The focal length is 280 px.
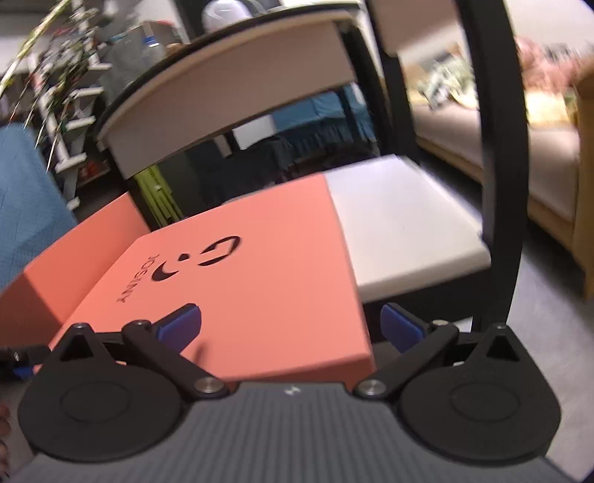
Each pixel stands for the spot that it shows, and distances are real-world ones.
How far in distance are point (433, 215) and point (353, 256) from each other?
9.5 centimetres

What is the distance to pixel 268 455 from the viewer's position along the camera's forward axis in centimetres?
3.7

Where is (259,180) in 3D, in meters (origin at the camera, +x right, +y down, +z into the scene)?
(-0.141, -0.279, 1.250)

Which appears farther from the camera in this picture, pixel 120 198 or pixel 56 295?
pixel 120 198

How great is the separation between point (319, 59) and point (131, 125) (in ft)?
1.632

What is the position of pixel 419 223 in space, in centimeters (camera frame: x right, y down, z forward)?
(12.3, -1.6, 24.5)

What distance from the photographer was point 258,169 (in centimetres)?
123.1

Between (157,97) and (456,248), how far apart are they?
67.4 centimetres

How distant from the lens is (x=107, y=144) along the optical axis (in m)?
0.650

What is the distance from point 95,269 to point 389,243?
15.37 inches

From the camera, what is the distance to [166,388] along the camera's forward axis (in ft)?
0.169

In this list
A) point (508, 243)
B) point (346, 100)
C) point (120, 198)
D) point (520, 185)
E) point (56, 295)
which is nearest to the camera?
point (520, 185)

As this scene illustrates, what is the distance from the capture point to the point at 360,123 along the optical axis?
1677 millimetres

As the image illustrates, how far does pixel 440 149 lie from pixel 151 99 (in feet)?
3.834

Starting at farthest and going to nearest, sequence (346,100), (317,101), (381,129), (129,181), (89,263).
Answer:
(317,101) → (346,100) → (129,181) → (381,129) → (89,263)

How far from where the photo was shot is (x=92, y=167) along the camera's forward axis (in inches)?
78.46

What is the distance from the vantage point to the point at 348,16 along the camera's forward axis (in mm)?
451

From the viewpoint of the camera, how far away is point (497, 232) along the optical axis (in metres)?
0.170

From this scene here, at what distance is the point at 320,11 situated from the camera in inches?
16.72

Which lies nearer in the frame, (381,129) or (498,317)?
(498,317)

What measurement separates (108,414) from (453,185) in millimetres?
1326

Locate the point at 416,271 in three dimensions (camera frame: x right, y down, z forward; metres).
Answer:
(0.095, 0.023, 0.193)
